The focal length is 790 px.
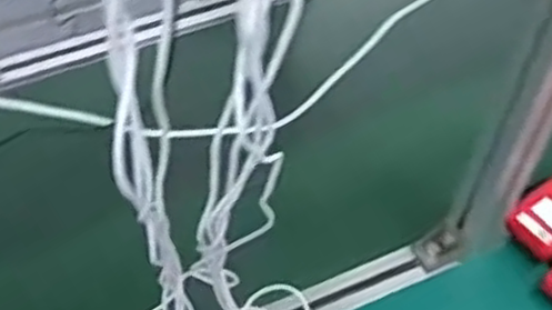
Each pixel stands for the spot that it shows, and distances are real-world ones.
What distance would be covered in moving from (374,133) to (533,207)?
7.36 inches

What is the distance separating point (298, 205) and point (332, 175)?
5.3cm

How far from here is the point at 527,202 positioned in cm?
86.0

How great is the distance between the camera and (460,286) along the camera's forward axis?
0.863 meters

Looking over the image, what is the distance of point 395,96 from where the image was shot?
86.0cm

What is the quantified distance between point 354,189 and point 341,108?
9.6cm

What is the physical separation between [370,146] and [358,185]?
49 mm

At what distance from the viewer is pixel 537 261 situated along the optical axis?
0.823 m

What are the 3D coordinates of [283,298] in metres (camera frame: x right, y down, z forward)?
(0.007, 0.133, 0.732)

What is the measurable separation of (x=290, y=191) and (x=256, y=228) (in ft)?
1.194

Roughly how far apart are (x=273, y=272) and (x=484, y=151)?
11.61 inches

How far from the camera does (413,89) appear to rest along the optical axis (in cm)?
85.3

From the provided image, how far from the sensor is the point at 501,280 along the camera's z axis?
2.758ft

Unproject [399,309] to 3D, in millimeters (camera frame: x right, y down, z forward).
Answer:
(138, 174, 892)

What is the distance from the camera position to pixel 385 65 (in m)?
0.851

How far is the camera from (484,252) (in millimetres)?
856

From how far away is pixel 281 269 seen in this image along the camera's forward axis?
0.913 meters

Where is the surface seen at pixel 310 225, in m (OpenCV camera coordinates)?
(0.040, 0.081, 0.914)
